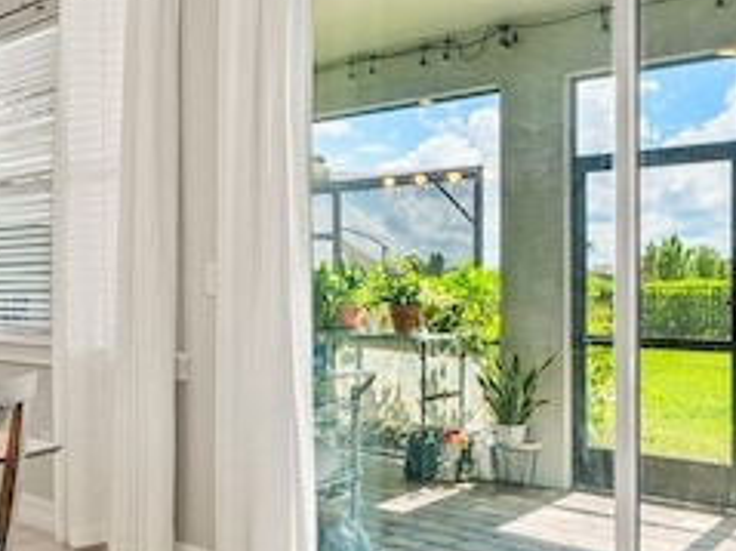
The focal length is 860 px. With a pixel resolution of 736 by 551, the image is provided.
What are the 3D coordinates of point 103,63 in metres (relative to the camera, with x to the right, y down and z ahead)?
(-1.17, -0.93, 3.66)

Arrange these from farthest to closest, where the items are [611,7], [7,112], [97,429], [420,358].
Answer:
[7,112] > [97,429] > [420,358] > [611,7]

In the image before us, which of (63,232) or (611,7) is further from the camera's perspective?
(63,232)

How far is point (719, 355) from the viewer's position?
7.94 ft

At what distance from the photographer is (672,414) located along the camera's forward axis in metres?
2.47

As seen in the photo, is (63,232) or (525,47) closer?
(525,47)

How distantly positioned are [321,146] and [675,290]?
1352 millimetres

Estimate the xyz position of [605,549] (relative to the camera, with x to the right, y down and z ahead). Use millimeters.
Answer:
(671, 798, 2587)

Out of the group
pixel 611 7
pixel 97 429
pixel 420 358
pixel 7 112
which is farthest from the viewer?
pixel 7 112

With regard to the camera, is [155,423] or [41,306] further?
[41,306]

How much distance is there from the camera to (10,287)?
4.21m

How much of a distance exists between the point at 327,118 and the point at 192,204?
0.66 m

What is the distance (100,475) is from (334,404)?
1.16 m

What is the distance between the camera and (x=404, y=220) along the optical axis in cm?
303

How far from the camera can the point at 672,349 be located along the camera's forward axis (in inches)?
97.3

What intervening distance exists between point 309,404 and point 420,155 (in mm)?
943

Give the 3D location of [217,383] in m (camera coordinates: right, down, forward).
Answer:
(-0.58, 0.40, 3.17)

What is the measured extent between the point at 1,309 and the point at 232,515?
1.97 m

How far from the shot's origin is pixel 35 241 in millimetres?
4112

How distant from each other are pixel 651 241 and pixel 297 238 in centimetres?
114

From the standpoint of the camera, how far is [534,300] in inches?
106

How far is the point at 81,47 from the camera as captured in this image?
3677 millimetres

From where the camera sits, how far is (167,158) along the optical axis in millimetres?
3350
